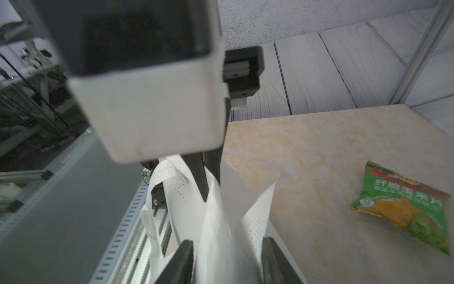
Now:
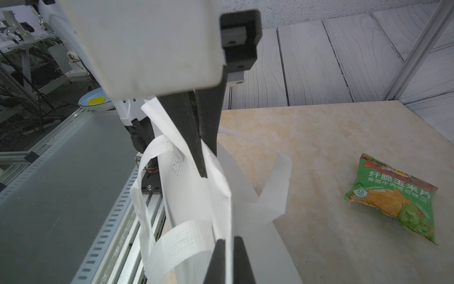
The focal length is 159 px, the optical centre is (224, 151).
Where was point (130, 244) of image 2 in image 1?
[137, 260]
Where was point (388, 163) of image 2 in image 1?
[395, 170]
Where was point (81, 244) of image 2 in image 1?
[90, 260]
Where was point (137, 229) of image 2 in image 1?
[143, 244]
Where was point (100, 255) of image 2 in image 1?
[109, 271]
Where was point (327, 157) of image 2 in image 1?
[331, 165]
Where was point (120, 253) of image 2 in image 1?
[127, 269]
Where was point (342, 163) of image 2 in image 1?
[348, 171]
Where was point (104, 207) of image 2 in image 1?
[113, 223]
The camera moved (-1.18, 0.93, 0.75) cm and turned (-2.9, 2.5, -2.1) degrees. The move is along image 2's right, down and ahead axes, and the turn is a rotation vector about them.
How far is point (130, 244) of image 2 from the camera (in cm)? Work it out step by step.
Same point in image 1: (137, 260)
Lens distortion: small, but non-square pixels can throw off triangulation
Estimated depth ≈ 32.8 cm
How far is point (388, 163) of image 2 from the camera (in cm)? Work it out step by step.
Same point in image 1: (395, 170)
Lens distortion: small
Corrected for the turn = (395, 170) rotated by (2.9, -2.5, 2.1) degrees = (379, 167)
Shift in x = 379 - 388 = -9 px, too small to triangulate
Estimated depth ≈ 37.9 cm
